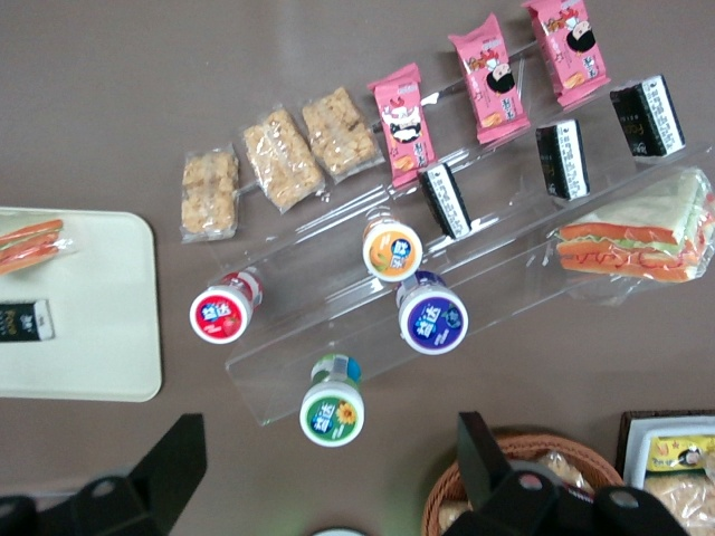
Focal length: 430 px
Where in the image do you see the green gum, and how far from the camera (in cm)?
(332, 410), 36.4 centimeters
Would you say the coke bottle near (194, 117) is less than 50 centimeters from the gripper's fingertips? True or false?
I don't see any coke bottle in this image.
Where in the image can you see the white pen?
This image doesn't seem to have a white pen in it.
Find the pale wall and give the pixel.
I can't tell, because I don't see any pale wall.
